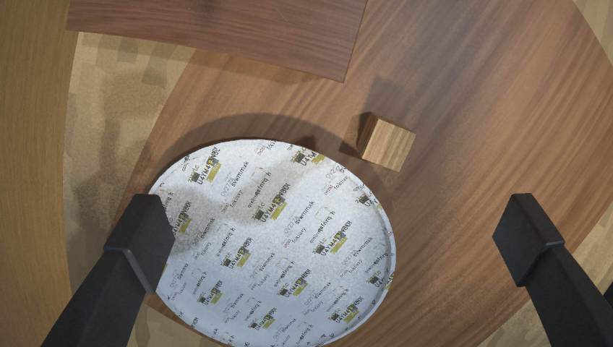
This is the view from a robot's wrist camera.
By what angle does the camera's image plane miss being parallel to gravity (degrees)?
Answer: 69
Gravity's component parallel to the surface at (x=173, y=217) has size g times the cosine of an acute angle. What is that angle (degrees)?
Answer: 88
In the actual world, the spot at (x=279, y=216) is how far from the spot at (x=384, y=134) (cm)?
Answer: 10
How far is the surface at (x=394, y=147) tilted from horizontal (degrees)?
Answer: 0
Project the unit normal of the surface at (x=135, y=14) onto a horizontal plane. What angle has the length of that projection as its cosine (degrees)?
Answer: 90
